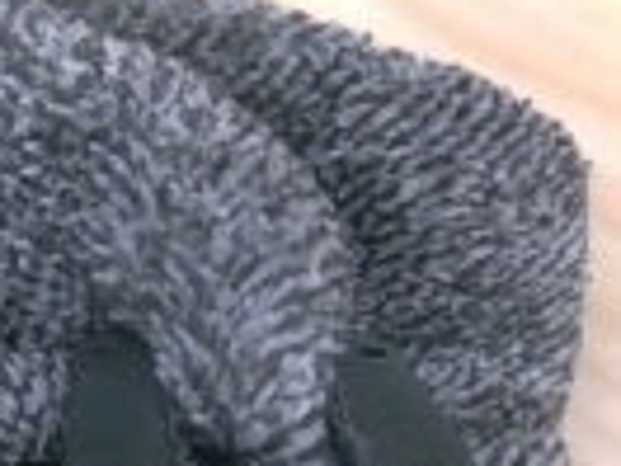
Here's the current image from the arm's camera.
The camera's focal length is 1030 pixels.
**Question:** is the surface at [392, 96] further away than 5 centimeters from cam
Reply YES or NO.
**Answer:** YES

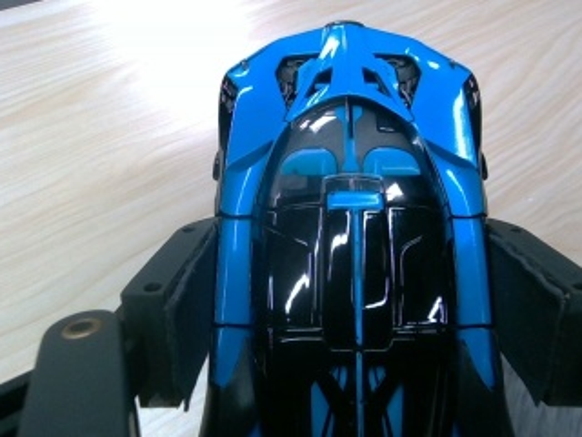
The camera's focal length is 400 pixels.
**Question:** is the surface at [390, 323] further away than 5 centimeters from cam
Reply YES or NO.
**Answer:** YES

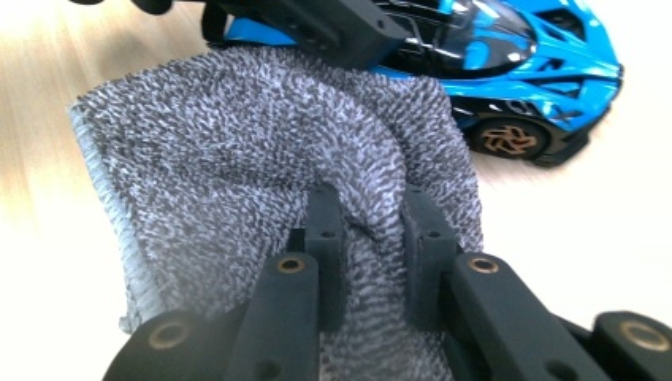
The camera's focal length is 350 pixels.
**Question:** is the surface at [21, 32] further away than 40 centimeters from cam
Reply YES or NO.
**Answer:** NO

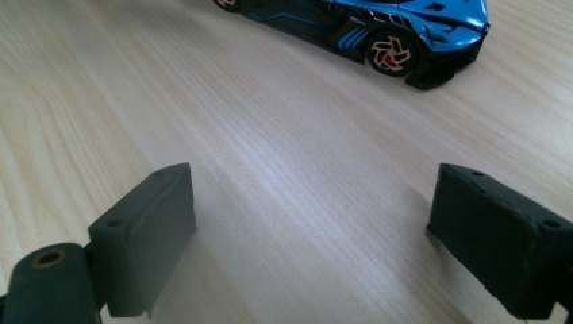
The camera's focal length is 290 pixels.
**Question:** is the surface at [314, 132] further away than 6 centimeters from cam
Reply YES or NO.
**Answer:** YES

